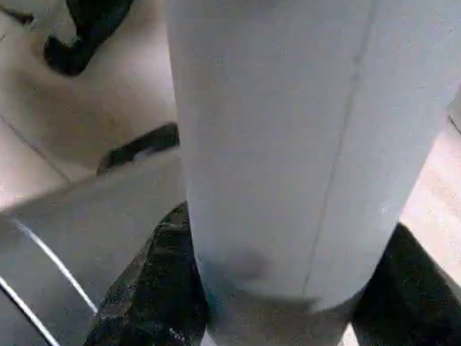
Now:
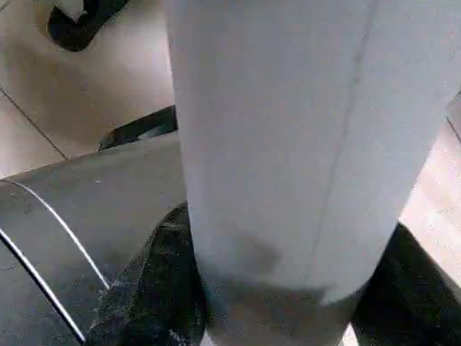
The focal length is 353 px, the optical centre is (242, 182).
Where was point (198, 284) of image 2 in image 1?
on the gripper
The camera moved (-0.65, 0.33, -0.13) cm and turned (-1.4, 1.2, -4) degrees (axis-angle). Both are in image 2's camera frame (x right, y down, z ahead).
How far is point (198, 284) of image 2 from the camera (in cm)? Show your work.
Match in image 1: it moves with the camera, so can't triangulate
Depth by eye: about 8.0 cm
